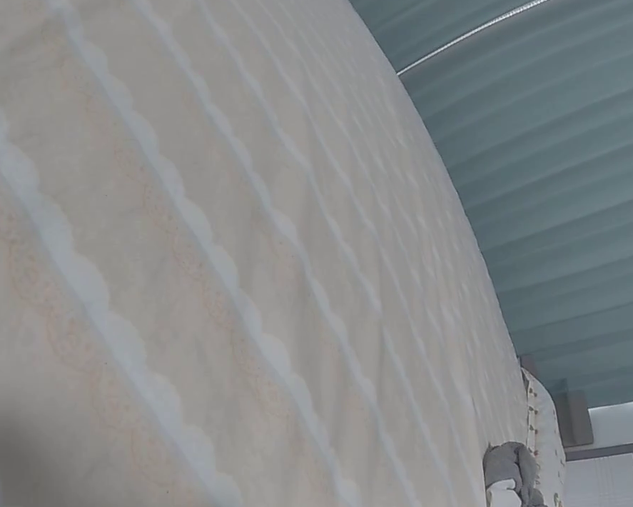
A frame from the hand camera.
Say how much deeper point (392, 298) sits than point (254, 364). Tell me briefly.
My estimate is 20 centimetres.
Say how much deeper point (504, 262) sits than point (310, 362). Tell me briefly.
My estimate is 134 centimetres.
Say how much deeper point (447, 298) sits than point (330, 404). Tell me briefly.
My estimate is 36 centimetres.
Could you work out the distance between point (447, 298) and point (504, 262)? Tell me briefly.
That's roughly 115 centimetres.
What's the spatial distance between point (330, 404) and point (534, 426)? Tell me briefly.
About 123 centimetres.
